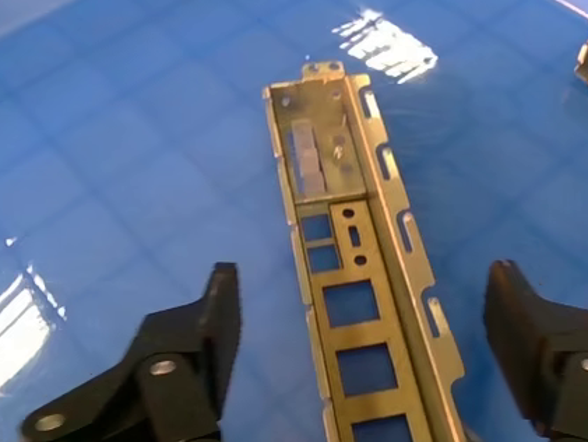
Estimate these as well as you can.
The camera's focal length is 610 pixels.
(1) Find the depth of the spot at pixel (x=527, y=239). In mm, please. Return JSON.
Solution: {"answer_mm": 195}
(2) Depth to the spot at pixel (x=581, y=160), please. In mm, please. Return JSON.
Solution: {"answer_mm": 212}
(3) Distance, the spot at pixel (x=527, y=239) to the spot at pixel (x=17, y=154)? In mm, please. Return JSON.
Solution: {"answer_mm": 184}
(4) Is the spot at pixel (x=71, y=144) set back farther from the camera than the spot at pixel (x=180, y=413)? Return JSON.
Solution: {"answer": true}
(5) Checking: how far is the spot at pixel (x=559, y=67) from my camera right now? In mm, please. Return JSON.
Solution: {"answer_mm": 239}
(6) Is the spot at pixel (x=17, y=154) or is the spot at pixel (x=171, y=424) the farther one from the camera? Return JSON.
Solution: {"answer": "spot at pixel (x=17, y=154)"}
